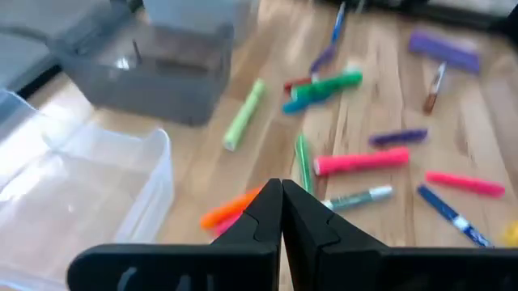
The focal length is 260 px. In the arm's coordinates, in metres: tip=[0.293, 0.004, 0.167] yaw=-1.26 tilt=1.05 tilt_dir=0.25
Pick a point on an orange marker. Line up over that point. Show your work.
Orange marker: at (227, 213)
Where the gripper would land: (256, 287)
Error right in the image ≈ -0.031 m
Error up in the image ≈ 0.066 m
Image right, in the arm's axes = (cos(yaw), sin(yaw)) = (cos(-1.26), sin(-1.26)) = (0.306, -0.952)
Image up, in the arm's axes = (-sin(yaw), cos(yaw)) = (0.952, 0.306)
Move = error right × image right + error up × image up = -0.031 × (0.306, -0.952) + 0.066 × (0.952, 0.306) = (0.053, 0.050) m
Goal = tip + move = (0.293, 0.004) + (0.053, 0.050) = (0.346, 0.054) m
Distance to move = √(0.053² + 0.050²) = 0.073 m
Lined up before the move (within 0.02 m)? 0.073 ≥ 0.02, so no
